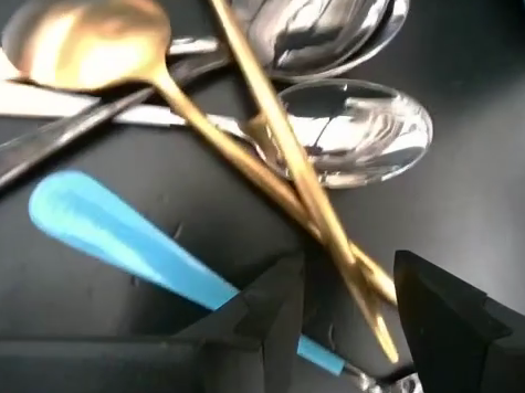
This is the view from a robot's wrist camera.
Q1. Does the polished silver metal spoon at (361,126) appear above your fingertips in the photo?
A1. yes

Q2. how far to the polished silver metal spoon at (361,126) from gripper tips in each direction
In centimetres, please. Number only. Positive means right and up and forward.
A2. [0.3, 4.1, 0.8]

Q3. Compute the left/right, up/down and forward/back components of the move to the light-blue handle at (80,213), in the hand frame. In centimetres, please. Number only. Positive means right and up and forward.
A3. [-6.8, 2.3, -1.6]

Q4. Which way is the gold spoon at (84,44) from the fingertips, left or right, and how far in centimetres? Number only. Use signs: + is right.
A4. -6.5

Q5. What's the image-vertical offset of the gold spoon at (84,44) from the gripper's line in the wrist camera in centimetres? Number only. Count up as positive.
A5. 6.2

